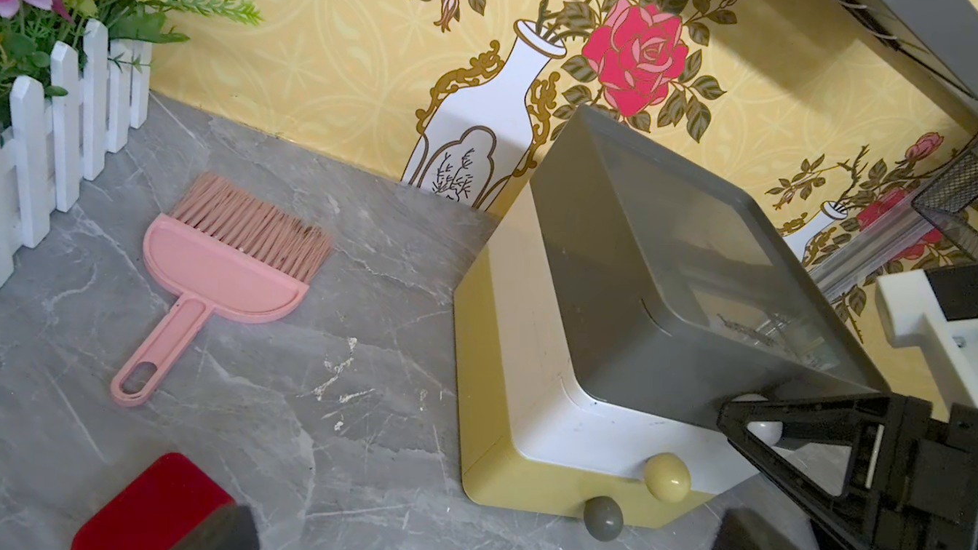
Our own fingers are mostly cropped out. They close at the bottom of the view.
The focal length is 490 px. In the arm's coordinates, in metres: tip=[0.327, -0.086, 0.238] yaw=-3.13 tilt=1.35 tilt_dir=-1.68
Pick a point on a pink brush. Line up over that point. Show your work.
Pink brush: at (233, 255)
Spot straight below the gripper: below the image
Gap right in the image ≈ -0.098 m
Gap up in the image ≈ 0.254 m
Image right, in the arm's axes = (cos(yaw), sin(yaw)) = (cos(-3.13), sin(-3.13)) = (-1.000, -0.012)
Image up, in the arm's axes = (-sin(yaw), cos(yaw)) = (0.012, -1.000)
Move = gap right × image right + gap up × image up = -0.098 × (-1.000, -0.012) + 0.254 × (0.012, -1.000) = (0.101, -0.253) m
Goal = tip + move = (0.327, -0.086) + (0.101, -0.253) = (0.428, -0.339) m
Length of the move = √(0.101² + (-0.253)²) = 0.272 m
Lined up before the move (within 0.02 m)? 0.272 ≥ 0.02, so no
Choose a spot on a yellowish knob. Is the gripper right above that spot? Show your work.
Yellowish knob: at (664, 473)
Spot straight below the gripper: below the image
Gap right in the image ≈ 0.210 m
Gap up in the image ≈ 0.118 m
Image right, in the arm's axes = (cos(yaw), sin(yaw)) = (cos(-3.13), sin(-3.13)) = (-1.000, -0.012)
Image up, in the arm's axes = (-sin(yaw), cos(yaw)) = (0.012, -1.000)
Move = gap right × image right + gap up × image up = 0.210 × (-1.000, -0.012) + 0.118 × (0.012, -1.000) = (-0.209, -0.121) m
Goal = tip + move = (0.327, -0.086) + (-0.209, -0.121) = (0.118, -0.207) m
Length of the move = √((-0.209)² + (-0.121)²) = 0.241 m
Lined up (within 0.02 m)? 0.241 ≥ 0.02, so no
